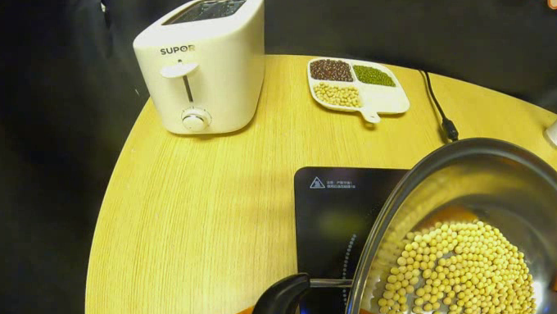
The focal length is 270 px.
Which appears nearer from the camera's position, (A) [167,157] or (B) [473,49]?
(A) [167,157]

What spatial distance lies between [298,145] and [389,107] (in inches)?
6.65

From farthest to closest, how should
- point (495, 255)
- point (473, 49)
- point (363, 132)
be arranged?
point (473, 49) → point (363, 132) → point (495, 255)

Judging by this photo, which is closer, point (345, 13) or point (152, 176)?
point (152, 176)

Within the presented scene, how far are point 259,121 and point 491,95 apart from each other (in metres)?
0.57

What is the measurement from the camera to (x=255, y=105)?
1.145ft

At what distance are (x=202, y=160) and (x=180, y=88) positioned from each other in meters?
0.10

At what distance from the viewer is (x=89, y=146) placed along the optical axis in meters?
0.43

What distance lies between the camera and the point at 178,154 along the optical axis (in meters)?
0.32

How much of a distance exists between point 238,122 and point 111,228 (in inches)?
8.32

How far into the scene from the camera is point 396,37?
456 millimetres

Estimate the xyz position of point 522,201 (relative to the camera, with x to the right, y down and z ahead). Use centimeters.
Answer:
(23.5, 3.6, 16.9)

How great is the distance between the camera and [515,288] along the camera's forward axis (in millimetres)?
147

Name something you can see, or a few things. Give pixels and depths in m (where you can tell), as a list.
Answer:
- toaster [203,66]: 0.242 m
- black cord [437,105]
- cooktop [335,218]: 0.214 m
- pot [479,173]: 0.175 m

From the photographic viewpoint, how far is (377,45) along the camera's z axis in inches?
19.05

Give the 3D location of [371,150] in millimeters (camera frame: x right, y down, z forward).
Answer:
(121, -13, 329)

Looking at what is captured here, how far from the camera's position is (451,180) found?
0.576ft

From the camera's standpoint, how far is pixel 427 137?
0.35m
